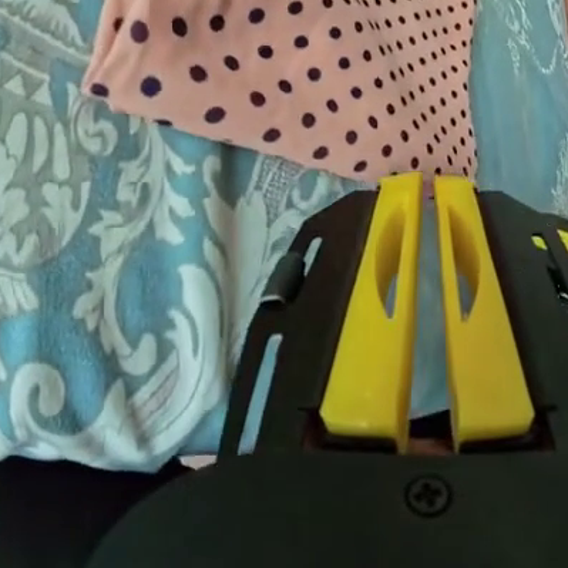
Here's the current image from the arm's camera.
Range to the spot at pixel (x=366, y=396), in millimetres? Reply in plain English.
In this image, the depth of the spot at pixel (x=366, y=396) is roughly 71 mm.
Range to the spot at pixel (x=553, y=57), in millimetres? Reply in plain English.
In camera coordinates, the spot at pixel (x=553, y=57) has a depth of 525 mm.
Can you measure the spot at pixel (x=484, y=373) to the spot at pixel (x=564, y=6), in millimetres? Reply in plain English.
Measured point to point, the spot at pixel (x=484, y=373) and the spot at pixel (x=564, y=6) are 1012 mm apart.
depth from camera for the spot at pixel (x=367, y=46)
Report lengths in millimetres. Reply in plain English.
From the viewpoint of this photo, the spot at pixel (x=367, y=46) is 184 mm away.
Nearer to camera: the spot at pixel (x=564, y=6), or the spot at pixel (x=484, y=373)? Reply in plain English.
In the comparison between the spot at pixel (x=564, y=6) and the spot at pixel (x=484, y=373), the closer to the camera is the spot at pixel (x=484, y=373).
What's the z-distance of the spot at pixel (x=494, y=120) from the camera, in millimetres? Reply in plain English.
The estimated depth of the spot at pixel (x=494, y=120) from the camera is 358 mm.
How far do you reckon the spot at pixel (x=367, y=46) is from the spot at pixel (x=553, y=57), in millimetres? Reply in plain English.
distance from the spot at pixel (x=367, y=46) to the spot at pixel (x=553, y=57) is roughly 619 mm
